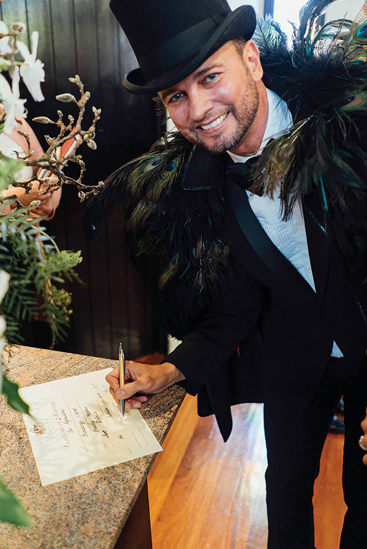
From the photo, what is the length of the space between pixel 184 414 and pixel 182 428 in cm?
12

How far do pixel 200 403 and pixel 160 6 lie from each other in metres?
1.09

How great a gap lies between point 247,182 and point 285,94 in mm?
258

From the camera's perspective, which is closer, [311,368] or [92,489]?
[92,489]

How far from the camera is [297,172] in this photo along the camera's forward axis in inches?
35.0

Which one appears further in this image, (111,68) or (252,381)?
(111,68)

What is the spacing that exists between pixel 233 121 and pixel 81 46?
51.6 inches

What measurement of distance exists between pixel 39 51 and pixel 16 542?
1932mm

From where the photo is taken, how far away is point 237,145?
1241 mm

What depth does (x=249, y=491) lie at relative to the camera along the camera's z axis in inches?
74.2

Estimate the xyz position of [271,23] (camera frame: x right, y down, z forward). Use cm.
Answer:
(25, -72, 132)

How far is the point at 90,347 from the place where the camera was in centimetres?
258

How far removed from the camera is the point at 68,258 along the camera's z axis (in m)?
0.56

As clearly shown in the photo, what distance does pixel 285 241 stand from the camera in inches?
49.2

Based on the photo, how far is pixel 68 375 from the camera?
3.42 feet

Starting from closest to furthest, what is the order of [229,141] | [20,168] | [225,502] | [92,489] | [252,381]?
[20,168]
[92,489]
[229,141]
[252,381]
[225,502]

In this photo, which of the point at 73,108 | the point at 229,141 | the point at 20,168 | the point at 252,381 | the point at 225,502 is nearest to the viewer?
the point at 20,168

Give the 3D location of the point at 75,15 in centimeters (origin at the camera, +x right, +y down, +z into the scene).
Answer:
(-49, -118, 209)

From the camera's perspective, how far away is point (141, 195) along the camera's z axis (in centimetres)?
132

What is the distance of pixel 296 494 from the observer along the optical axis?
1.43 metres

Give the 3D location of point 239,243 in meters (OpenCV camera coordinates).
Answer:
(0.15, -0.09, 1.27)

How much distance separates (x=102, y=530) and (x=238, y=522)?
1.23 m
